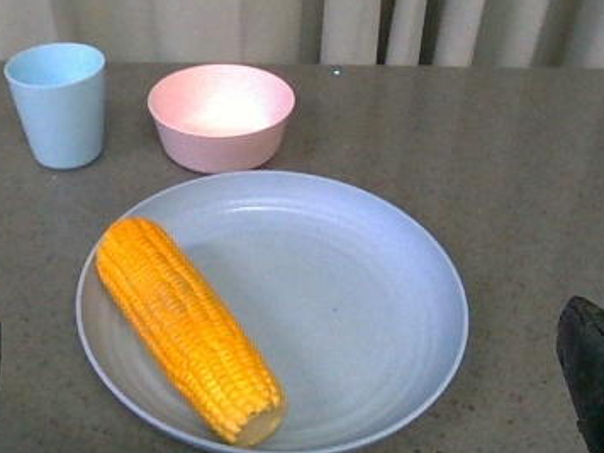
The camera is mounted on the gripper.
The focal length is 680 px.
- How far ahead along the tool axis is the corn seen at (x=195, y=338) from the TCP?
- Roughly 0.175 m
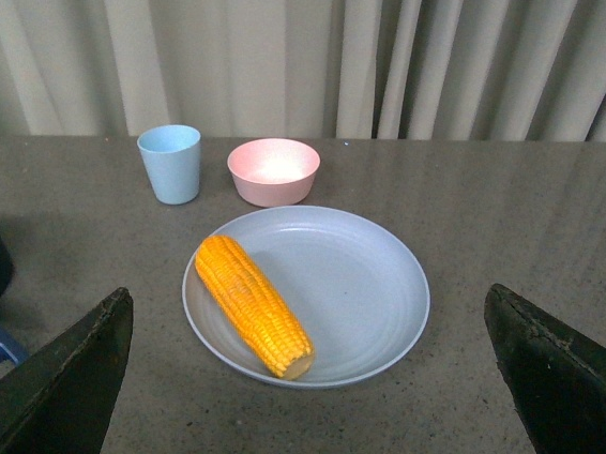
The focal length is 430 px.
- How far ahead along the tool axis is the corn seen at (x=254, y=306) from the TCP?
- Roughly 0.178 m
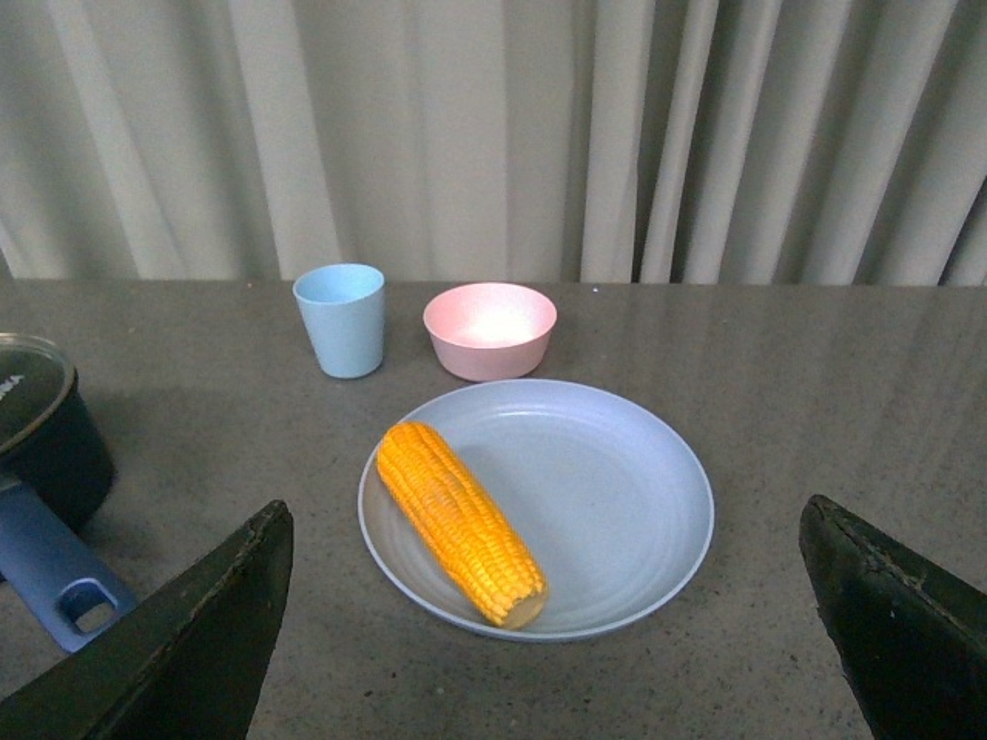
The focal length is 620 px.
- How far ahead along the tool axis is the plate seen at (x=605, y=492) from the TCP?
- Roughly 0.253 m
